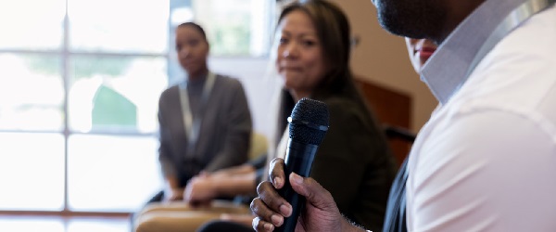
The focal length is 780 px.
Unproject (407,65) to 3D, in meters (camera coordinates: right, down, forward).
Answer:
(0.95, -0.37, 5.74)

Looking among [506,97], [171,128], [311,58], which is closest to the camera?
[506,97]

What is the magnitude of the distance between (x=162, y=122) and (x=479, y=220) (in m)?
3.23

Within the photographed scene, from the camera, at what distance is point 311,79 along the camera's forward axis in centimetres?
255

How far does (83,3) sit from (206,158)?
3.18 m

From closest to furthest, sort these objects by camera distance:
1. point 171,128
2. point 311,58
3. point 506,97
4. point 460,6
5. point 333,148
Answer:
point 506,97, point 460,6, point 333,148, point 311,58, point 171,128

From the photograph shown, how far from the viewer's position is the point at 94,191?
6.71 meters

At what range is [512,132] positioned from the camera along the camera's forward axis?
31.6 inches

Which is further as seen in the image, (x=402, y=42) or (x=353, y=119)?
(x=402, y=42)

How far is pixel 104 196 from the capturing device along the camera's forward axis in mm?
6727

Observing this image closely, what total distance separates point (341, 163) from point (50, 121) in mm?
4928

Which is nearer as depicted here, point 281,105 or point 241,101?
point 281,105

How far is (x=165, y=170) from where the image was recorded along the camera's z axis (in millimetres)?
3809

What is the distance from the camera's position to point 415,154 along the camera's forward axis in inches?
39.8

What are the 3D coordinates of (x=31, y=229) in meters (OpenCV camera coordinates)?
(-1.88, 0.86, 5.95)

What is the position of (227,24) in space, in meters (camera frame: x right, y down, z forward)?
(-0.43, -0.78, 6.68)

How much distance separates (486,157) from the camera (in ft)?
2.66

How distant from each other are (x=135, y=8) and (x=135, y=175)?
4.64 ft

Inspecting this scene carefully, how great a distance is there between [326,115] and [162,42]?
5.72 metres

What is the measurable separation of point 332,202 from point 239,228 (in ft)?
5.04

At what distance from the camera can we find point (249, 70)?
6.52m

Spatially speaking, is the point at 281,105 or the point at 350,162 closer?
the point at 350,162

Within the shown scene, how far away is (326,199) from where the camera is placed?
3.39 feet
